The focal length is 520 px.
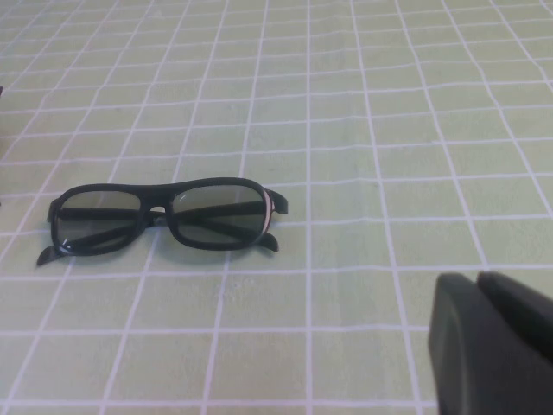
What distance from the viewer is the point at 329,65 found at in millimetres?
505

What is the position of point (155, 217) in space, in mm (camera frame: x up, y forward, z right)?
(1, 355, -80)

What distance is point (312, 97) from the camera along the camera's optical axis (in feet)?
1.52

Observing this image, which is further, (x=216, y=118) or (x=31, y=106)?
(x=31, y=106)

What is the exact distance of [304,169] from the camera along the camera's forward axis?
1.257 feet

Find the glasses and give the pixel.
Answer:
(163, 216)

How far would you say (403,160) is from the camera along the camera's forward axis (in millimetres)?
380

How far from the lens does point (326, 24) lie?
57.9 centimetres

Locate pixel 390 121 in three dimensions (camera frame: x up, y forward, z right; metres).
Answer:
(0.077, 0.419, 0.093)

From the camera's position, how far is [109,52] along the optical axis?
1.910 ft

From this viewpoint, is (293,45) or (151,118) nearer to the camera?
(151,118)

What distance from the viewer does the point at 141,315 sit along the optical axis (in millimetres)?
297

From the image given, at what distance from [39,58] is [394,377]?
1.719 ft

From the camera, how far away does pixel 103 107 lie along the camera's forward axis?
0.49 meters

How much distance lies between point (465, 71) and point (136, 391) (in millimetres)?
379

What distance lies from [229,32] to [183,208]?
31.7cm

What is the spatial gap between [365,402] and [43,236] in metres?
0.24

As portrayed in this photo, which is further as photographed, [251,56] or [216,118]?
[251,56]

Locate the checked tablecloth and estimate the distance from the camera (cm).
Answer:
(389, 129), 41.1 cm
